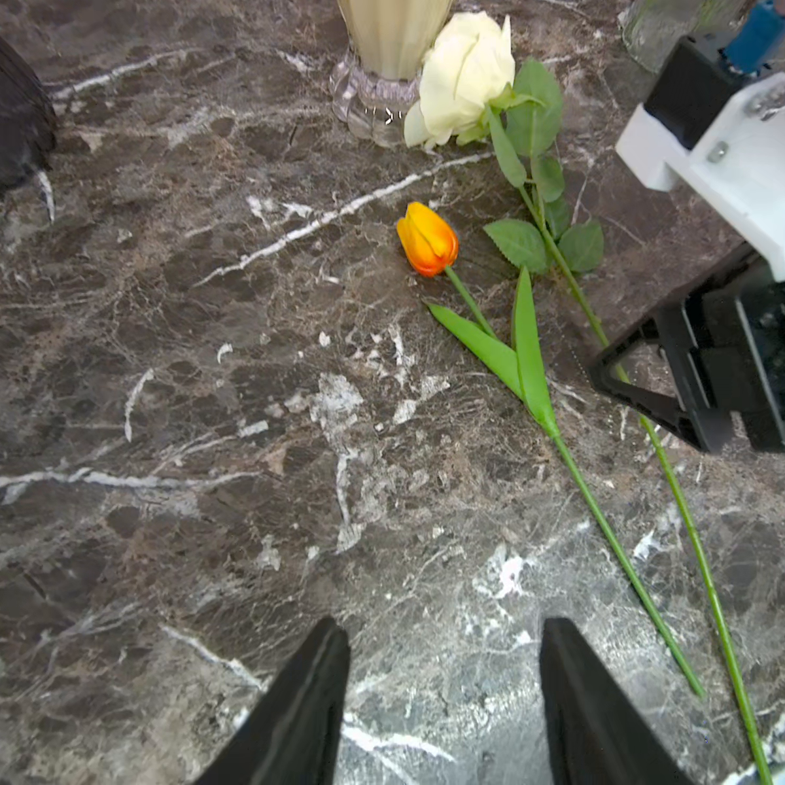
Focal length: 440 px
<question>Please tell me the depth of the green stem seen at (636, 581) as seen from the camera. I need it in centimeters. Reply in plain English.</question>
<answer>In camera coordinates, the green stem seen at (636, 581) has a depth of 27.5 cm.</answer>
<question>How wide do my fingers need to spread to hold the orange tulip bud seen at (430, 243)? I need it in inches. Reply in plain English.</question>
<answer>To fit around the orange tulip bud seen at (430, 243), the fingers should spread 1.6 in.</answer>
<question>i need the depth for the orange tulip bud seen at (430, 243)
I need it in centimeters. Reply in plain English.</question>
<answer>The range from the camera to the orange tulip bud seen at (430, 243) is 28.4 cm.</answer>
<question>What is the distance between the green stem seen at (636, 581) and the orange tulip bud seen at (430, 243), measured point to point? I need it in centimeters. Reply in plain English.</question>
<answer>From the green stem seen at (636, 581) to the orange tulip bud seen at (430, 243) it is 23.9 cm.</answer>
